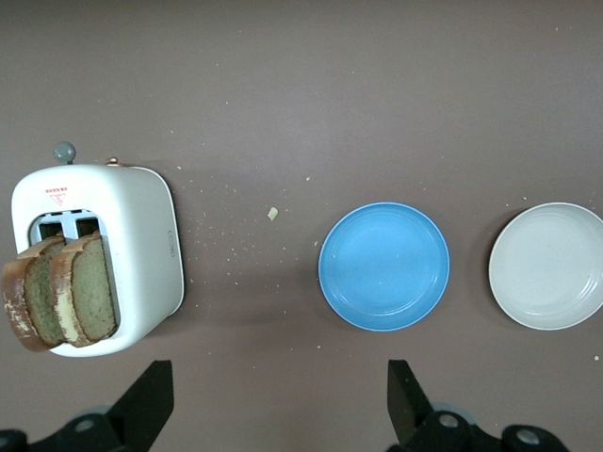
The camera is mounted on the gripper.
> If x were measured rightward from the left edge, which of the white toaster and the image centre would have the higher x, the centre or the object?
The centre.
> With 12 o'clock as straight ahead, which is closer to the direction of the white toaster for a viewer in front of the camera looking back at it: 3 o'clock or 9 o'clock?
3 o'clock.
